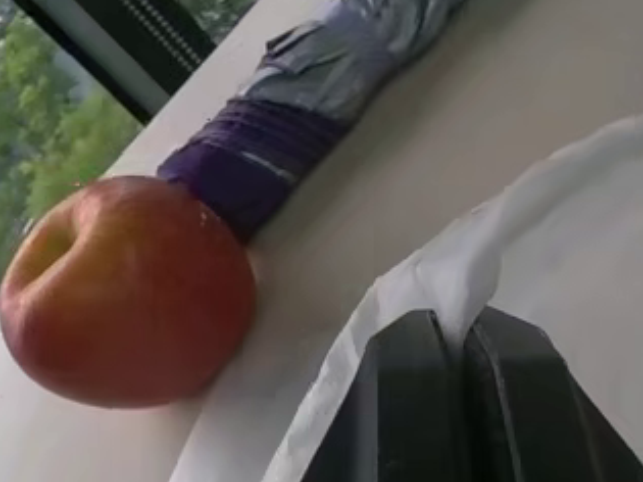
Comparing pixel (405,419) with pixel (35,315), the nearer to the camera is pixel (405,419).
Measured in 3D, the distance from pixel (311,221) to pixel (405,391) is 0.271 m.
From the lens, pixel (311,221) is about 0.344 m away.
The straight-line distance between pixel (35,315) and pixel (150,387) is 0.045 m.
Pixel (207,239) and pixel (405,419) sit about 0.213 m from each other.
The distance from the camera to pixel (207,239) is 0.278 m.
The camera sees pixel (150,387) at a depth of 0.281 m.
